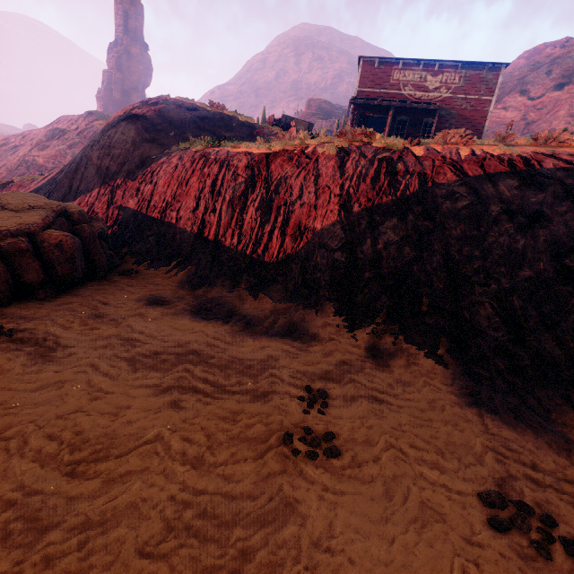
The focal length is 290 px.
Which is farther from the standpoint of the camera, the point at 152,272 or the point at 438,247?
the point at 152,272

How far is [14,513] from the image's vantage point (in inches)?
91.3

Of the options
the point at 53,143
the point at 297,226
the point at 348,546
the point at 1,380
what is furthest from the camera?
the point at 53,143

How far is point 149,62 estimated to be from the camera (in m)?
69.2

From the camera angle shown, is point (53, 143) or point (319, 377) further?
point (53, 143)

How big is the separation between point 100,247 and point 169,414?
6.58m

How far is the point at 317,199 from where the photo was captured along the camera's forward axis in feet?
28.8

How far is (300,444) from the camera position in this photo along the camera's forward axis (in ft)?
11.2

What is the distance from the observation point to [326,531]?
2.54 m

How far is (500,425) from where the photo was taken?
436cm

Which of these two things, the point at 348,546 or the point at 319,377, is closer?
the point at 348,546

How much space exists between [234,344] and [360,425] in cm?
274

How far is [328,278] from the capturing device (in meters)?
7.90

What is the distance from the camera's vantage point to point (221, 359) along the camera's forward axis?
5000mm

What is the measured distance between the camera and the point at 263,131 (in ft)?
62.1

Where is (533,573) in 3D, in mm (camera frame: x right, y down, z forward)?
(2083, 2424, 2428)

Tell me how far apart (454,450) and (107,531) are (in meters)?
3.90

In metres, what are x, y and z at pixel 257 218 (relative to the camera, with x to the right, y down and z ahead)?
(-0.94, -2.22, 9.30)

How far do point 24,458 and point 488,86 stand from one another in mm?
29642

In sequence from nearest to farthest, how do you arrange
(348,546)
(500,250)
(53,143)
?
1. (348,546)
2. (500,250)
3. (53,143)

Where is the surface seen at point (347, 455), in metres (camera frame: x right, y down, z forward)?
(0.71, 1.98, 3.38)

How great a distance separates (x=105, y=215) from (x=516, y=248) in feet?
48.0

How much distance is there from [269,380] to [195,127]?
56.8ft
